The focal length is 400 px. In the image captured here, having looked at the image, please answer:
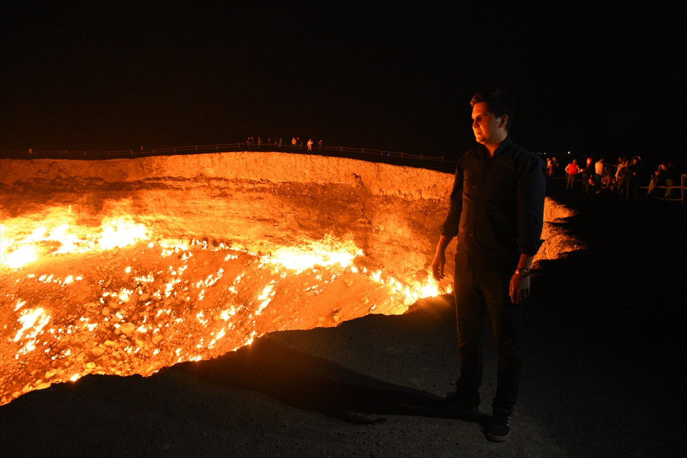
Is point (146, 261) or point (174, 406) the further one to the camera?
point (146, 261)

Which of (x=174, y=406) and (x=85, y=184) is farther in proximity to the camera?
(x=85, y=184)

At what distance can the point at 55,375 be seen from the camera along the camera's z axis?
1449 cm

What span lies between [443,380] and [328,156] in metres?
17.0

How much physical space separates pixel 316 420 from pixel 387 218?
14614 millimetres

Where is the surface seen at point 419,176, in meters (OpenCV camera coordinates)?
(3.30, -2.31, 17.20)

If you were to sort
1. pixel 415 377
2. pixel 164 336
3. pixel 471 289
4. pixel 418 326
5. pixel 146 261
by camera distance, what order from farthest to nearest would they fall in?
1. pixel 146 261
2. pixel 164 336
3. pixel 418 326
4. pixel 415 377
5. pixel 471 289

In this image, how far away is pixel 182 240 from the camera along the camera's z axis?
22.3 meters

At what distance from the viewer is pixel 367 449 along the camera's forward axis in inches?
116

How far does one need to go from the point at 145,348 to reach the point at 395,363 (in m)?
14.9

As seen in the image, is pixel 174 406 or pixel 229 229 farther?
pixel 229 229

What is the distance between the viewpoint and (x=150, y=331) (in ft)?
55.0

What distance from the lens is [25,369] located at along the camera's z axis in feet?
48.5

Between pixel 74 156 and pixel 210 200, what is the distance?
1103 cm

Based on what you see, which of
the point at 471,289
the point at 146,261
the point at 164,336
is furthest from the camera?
the point at 146,261

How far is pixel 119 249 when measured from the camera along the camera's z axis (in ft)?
73.0

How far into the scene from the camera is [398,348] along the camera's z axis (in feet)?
15.0

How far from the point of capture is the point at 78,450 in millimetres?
2898

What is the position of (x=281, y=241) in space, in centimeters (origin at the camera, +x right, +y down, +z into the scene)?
(-321, 67, 2044)

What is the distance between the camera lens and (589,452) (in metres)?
2.82

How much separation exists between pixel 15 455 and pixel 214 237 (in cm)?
1979

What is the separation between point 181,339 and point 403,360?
47.6 ft

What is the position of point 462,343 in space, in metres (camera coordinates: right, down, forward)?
(0.98, 0.95, 3.26)
